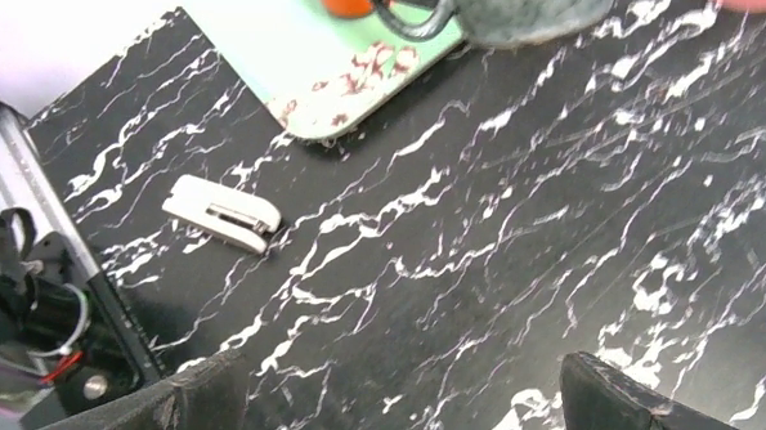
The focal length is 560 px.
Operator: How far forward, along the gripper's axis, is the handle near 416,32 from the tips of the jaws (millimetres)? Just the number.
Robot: 216
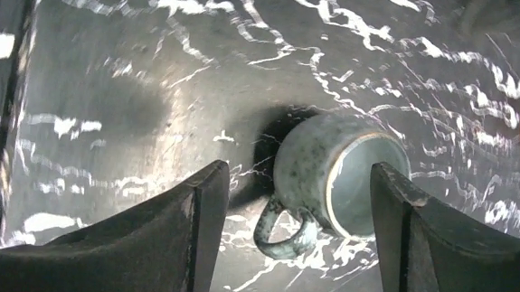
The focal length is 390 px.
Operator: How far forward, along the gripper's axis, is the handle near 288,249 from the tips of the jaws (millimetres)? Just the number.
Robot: 30
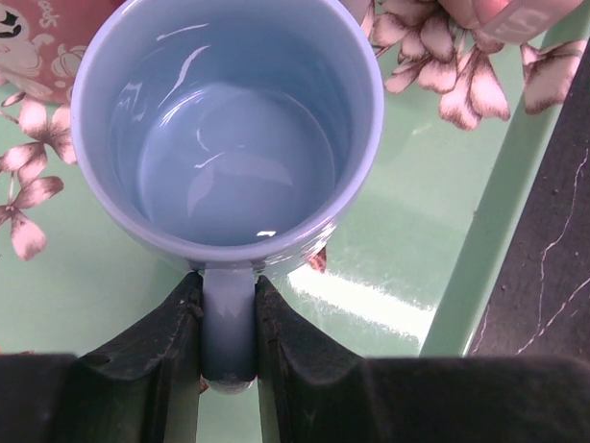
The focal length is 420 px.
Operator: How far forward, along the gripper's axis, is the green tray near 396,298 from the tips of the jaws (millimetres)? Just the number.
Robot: 18
